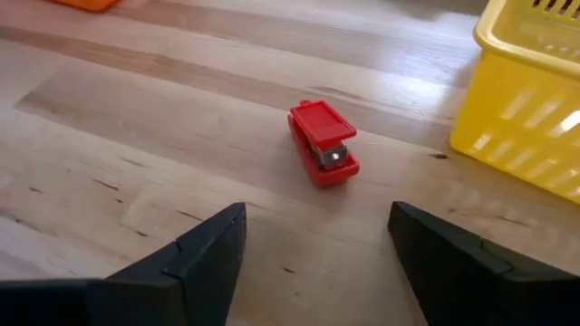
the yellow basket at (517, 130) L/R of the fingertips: Right
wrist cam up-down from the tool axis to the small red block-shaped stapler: Up by 1 inch
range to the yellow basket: 4 inches
